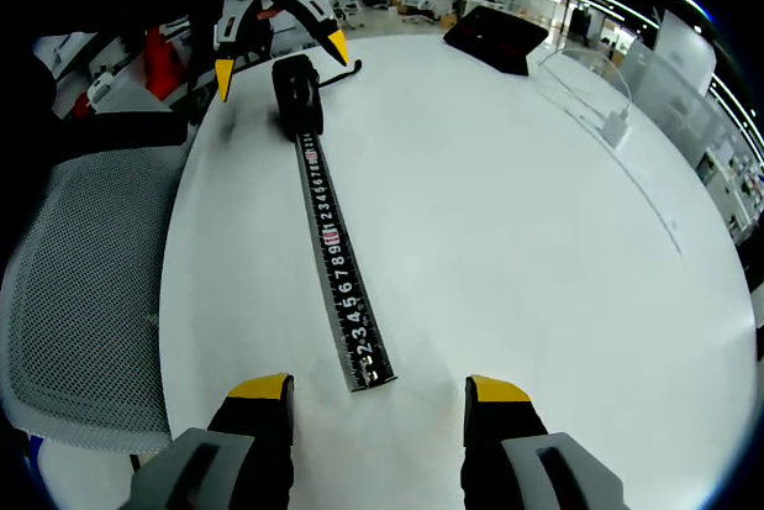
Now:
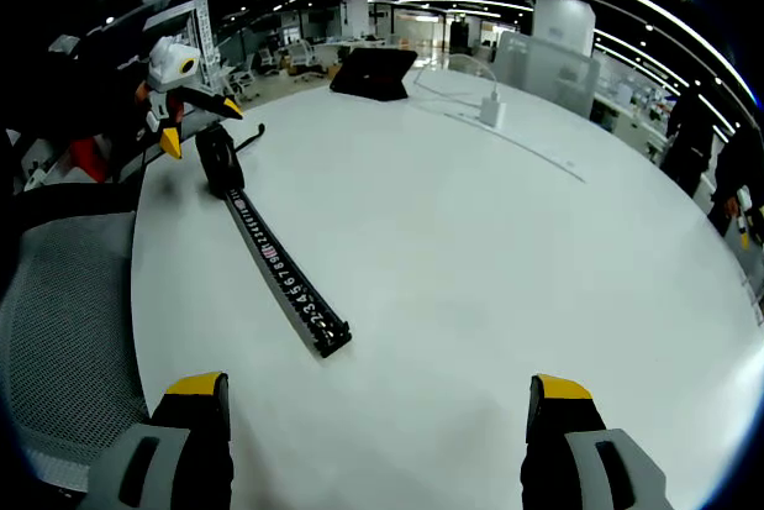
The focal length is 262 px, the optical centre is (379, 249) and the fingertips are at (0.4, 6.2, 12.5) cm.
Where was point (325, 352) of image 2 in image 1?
[360, 386]
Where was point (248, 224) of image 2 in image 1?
[315, 187]
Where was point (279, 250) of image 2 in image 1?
[343, 238]
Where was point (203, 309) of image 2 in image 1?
[241, 276]
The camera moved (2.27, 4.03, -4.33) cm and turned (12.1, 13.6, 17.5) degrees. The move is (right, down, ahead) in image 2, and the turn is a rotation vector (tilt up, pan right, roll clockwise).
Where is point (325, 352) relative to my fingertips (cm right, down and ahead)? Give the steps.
In image 1: (360, 386)
Lens distortion: small
Corrected for the turn = (360, 386) rotated by (-12.1, -13.6, -17.5) degrees = (349, 481)
Parallax in y = 481 − 352 = 129 px
Pixels from centre = 481 − 249 = 232 px
Depth = (focal length × move down − pixels from centre × move ahead) / parallax = (262 × 4.03 − 232 × (-4.33)) / 129 = (1055.86 − (-1004.56)) / 129 = 2060.42 / 129 = 16.0 cm
Right of the camera ≈ -3.5 cm
Down from the camera ≈ 6.8 cm
Offset = (right, down, depth) − fingertips = (-3.5, 6.8, 16.0) − (0.4, 6.2, 12.5) = (-3.9, 0.6, 3.5) cm
If I closed now, would that point be between the fingertips? no
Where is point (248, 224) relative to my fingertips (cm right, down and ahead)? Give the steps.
In image 1: (315, 187)
Lens distortion: small
Corrected for the turn = (315, 187) rotated by (-12.1, -13.6, -17.5) degrees = (238, 273)
Parallax in y = 273 − 224 = 49 px
Pixels from centre = 273 − 249 = 24 px
Depth = (focal length × move down − pixels from centre × move ahead) / parallax = (262 × 4.03 − 24 × (-4.33)) / 49 = (1055.86 − (-103.92)) / 49 = 1159.78 / 49 = 23.7 cm
Right of the camera ≈ -13.0 cm
Down from the camera ≈ -2.5 cm
Offset = (right, down, depth) − fingertips = (-13.0, -2.5, 23.7) − (0.4, 6.2, 12.5) = (-13.4, -8.7, 11.2) cm
If I closed now, would that point be between the fingertips? no
